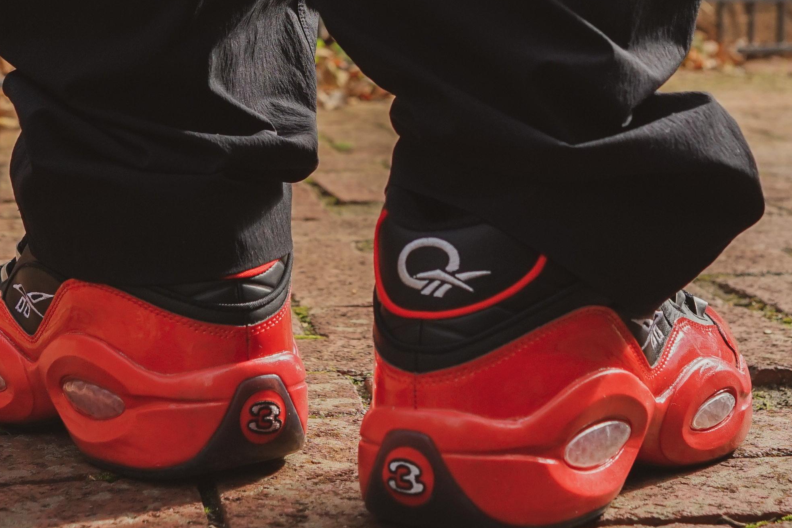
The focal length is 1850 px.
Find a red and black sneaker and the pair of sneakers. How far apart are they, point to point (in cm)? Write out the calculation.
Red and black sneaker: at (529, 384), depth ≈ 76.6 cm
Pair of sneakers: at (444, 380), depth ≈ 77.0 cm
Gap in the image plane ≈ 3.5 cm
Depth gap = 77.0 - 76.6 = 0.4 cm
Straight-line distance = sqrt(gap in the image plane^2 + depth gap^2) = sqrt(3.5^2 + 0.4^2) = 3.5 cm
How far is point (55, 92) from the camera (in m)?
0.86
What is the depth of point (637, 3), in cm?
76.8
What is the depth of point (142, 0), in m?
0.84
